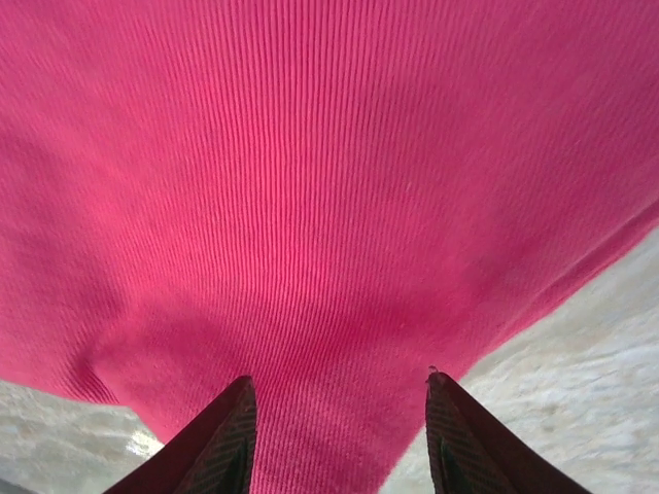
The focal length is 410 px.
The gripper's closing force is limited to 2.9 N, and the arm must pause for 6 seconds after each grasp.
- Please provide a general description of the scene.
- A large piece of pinkish-red ribbed fabric lies across a mottled, pale grey surface and fills most of the view. Two dark gripper fingers extend into the image from the bottom edge.
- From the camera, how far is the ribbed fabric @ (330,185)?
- About 101 millimetres
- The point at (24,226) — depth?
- About 109 millimetres
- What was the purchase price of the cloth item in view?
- The purchase price cannot be determined from the photo.
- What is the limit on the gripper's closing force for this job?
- The gripper's closing force is limited to 2.9 N.
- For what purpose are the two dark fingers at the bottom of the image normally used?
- Grasping and holding objects.
